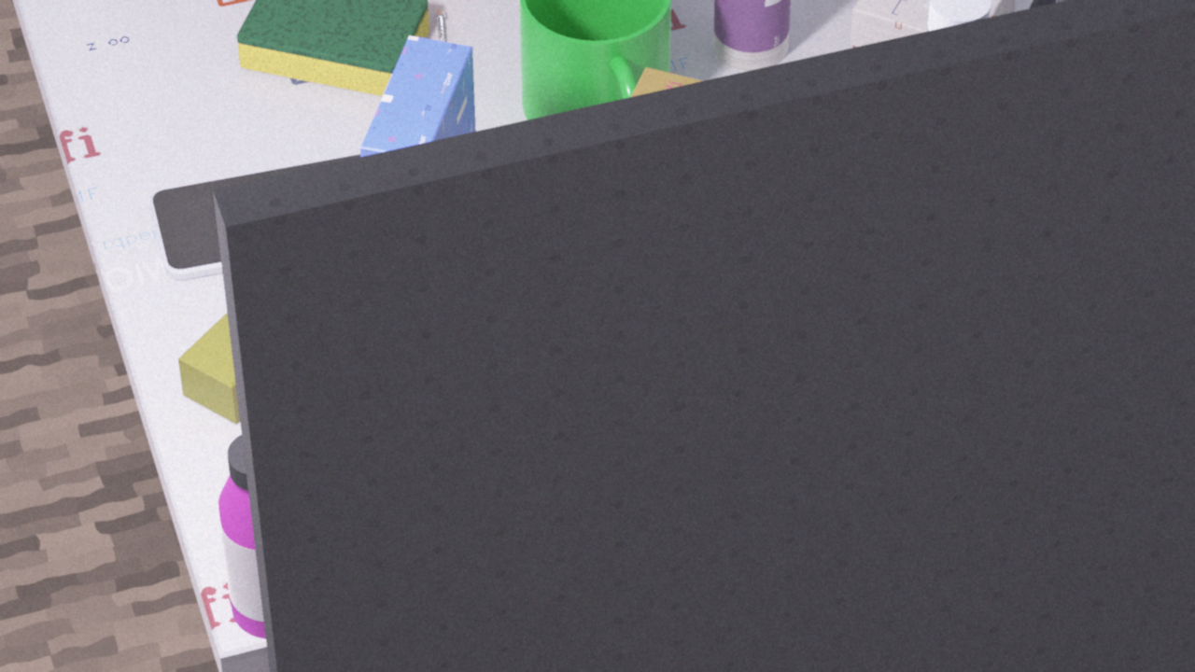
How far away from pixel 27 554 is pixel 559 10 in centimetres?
93.1

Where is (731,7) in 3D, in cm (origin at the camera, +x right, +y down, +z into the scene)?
(8.1, -19.9, 206.9)

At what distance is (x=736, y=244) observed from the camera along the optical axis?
1310mm

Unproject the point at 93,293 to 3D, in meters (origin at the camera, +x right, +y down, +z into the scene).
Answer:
(-0.442, -0.037, 3.006)

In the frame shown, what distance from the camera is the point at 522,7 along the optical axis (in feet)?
6.599

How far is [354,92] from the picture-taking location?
208.9 cm

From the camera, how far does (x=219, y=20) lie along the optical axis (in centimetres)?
213.4

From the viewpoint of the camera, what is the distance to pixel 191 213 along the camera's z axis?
2.006 m

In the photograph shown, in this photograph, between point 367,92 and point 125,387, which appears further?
point 125,387

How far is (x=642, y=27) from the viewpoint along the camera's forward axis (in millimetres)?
2081

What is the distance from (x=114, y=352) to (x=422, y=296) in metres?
1.718

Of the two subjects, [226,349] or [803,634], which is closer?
[803,634]

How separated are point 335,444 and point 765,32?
81.7 cm

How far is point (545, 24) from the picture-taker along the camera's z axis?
2077 mm

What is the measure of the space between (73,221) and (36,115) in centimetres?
14.7

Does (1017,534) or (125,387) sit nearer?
(1017,534)

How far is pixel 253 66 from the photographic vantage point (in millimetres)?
2097

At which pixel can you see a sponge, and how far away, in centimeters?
(330, 39), 208.1 centimeters
